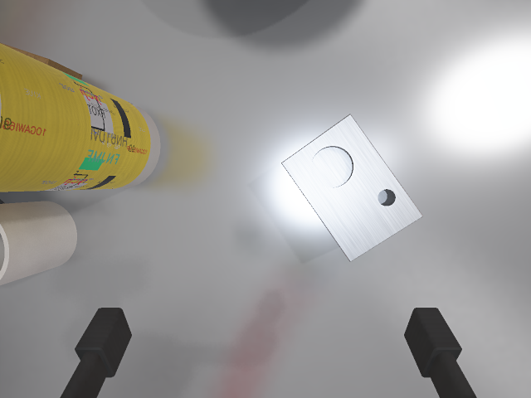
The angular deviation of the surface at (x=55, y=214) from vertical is 0°.
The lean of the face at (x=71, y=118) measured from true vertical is 0°.
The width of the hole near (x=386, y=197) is 1.0 centimetres.
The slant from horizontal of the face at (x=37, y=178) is 90°.
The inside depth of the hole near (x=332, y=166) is 0.6 centimetres.
